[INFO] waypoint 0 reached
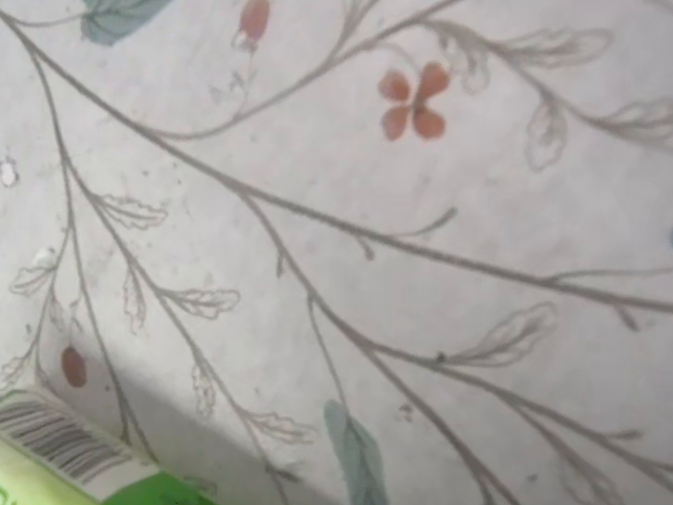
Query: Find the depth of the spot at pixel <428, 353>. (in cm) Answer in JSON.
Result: {"result_cm": 10.3}
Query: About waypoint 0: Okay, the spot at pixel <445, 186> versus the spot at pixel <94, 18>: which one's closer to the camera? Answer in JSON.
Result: {"result": "spot at pixel <445, 186>"}
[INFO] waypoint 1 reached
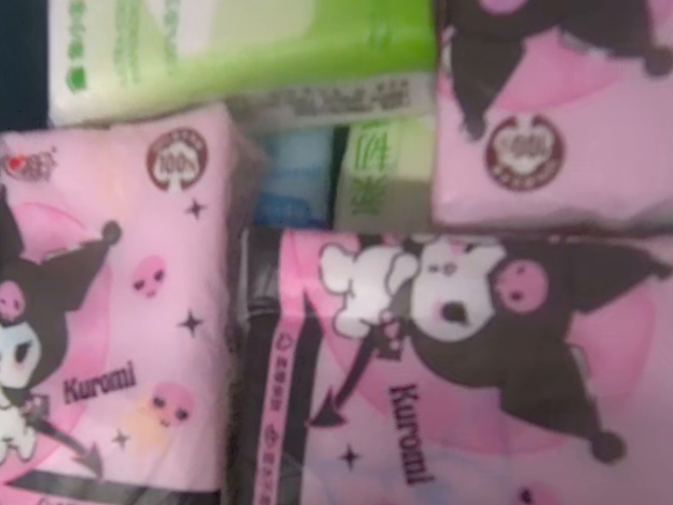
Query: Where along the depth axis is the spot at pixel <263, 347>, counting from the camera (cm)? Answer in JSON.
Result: {"result_cm": 10.2}
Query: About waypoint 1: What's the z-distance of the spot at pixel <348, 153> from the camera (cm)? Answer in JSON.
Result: {"result_cm": 13.4}
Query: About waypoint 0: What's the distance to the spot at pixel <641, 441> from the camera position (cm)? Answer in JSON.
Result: {"result_cm": 9.4}
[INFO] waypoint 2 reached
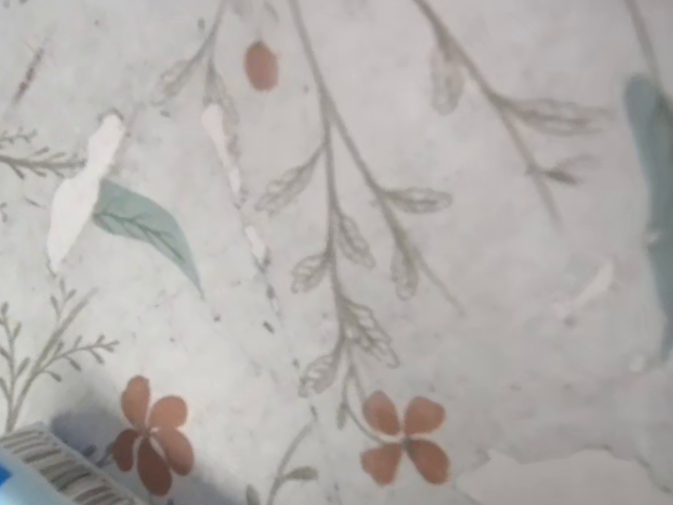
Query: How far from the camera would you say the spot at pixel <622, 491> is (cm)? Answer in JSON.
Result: {"result_cm": 9.0}
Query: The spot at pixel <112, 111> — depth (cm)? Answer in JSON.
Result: {"result_cm": 11.9}
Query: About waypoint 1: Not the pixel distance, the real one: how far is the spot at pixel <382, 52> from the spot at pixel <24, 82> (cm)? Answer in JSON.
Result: {"result_cm": 7.2}
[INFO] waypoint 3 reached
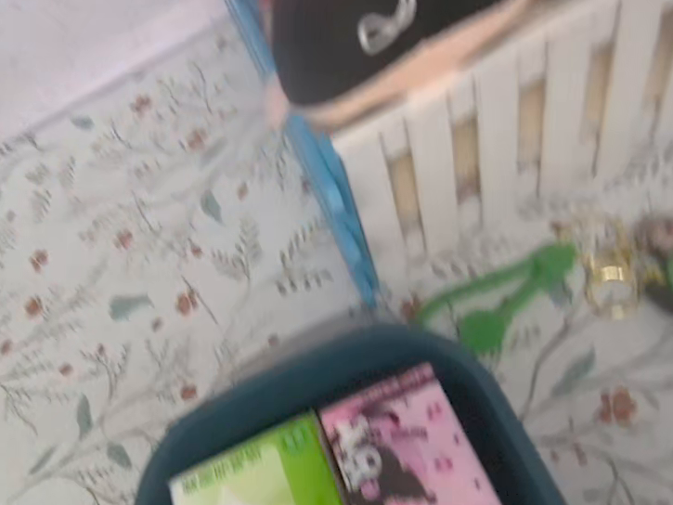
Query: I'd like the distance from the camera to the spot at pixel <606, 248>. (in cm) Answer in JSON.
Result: {"result_cm": 34.5}
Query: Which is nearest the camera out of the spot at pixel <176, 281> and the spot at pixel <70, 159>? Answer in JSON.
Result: {"result": "spot at pixel <176, 281>"}
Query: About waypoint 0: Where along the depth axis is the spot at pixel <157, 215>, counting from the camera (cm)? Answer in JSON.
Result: {"result_cm": 11.9}
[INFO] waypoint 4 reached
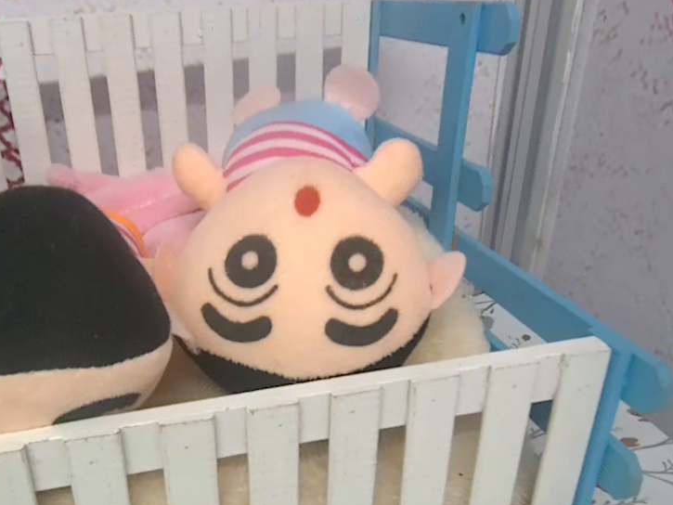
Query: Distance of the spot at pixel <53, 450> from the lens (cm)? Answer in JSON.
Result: {"result_cm": 19.1}
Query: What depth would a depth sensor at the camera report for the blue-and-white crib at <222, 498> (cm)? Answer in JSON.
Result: {"result_cm": 22.2}
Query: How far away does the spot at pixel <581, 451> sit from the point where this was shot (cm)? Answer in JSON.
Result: {"result_cm": 27.1}
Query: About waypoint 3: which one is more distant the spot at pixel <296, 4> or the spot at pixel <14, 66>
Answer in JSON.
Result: {"result": "spot at pixel <14, 66>"}
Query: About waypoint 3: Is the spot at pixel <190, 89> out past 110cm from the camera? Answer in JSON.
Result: {"result": false}
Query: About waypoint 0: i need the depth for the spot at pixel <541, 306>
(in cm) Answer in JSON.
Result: {"result_cm": 10.0}
